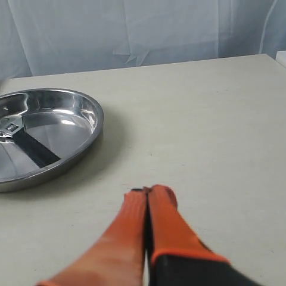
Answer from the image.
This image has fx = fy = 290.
Prompt: Which sits in front relative to the camera, the point at [270, 58] or the adjustable wrench seen at [26, 143]?
Response: adjustable wrench seen at [26, 143]

Prompt: Which sits in front relative to the camera, the point at [216, 19] or the steel bowl seen at [87, 140]?
Response: steel bowl seen at [87, 140]

Prompt: Which sits in front relative to the camera, the point at [239, 230] or the point at [166, 132]?
Response: point at [239, 230]

Prompt: Which sits in front relative to the camera, the point at [8, 272] or the point at [218, 108]?
Response: point at [8, 272]

Prompt: the depth at the point at [250, 97], in metres?
Response: 0.528

Prompt: How far are the steel bowl seen at [87, 140] and the adjustable wrench seen at [26, 143] from each other, in metres?
Response: 0.118

